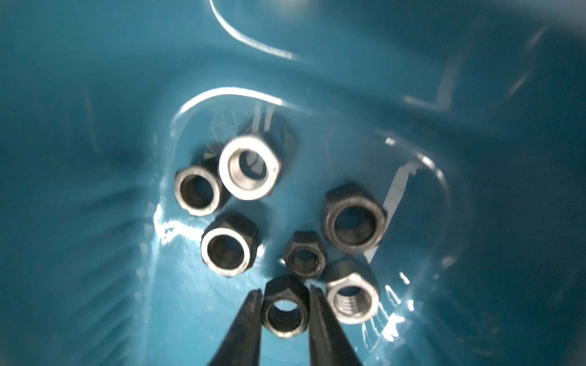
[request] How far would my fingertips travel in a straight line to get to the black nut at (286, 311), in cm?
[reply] 0.6
